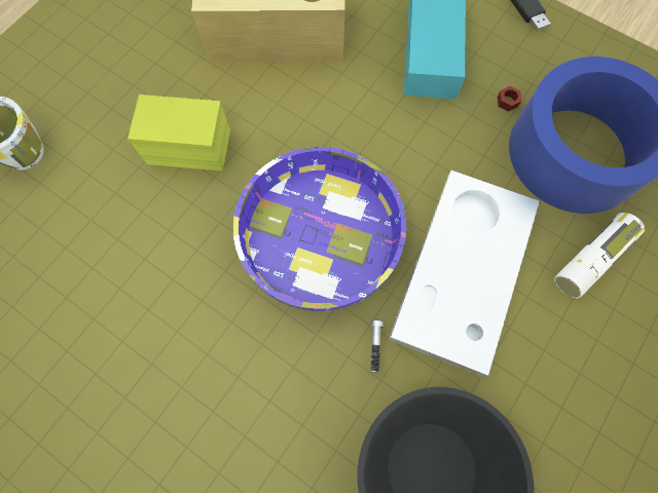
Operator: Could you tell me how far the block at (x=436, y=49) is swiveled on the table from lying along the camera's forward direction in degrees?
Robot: 6 degrees.
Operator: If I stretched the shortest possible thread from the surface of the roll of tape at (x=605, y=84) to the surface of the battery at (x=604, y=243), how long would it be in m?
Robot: 0.007 m.
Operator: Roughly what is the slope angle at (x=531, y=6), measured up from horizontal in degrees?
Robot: 1 degree.
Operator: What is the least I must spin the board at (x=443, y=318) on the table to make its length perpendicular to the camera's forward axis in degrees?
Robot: 68 degrees.
